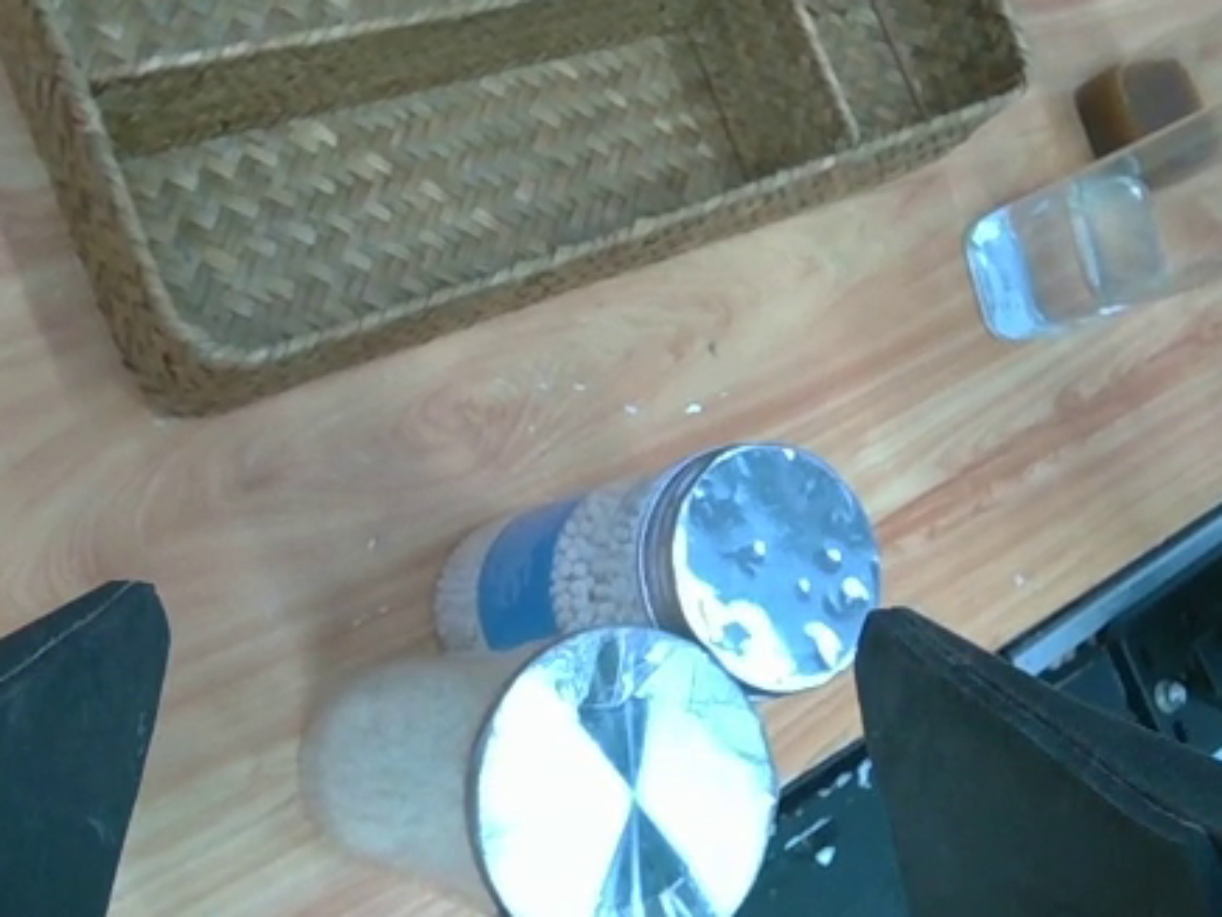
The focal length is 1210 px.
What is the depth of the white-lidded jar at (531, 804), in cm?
23.3
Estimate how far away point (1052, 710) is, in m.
0.104
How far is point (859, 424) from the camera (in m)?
0.478
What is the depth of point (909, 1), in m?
0.504
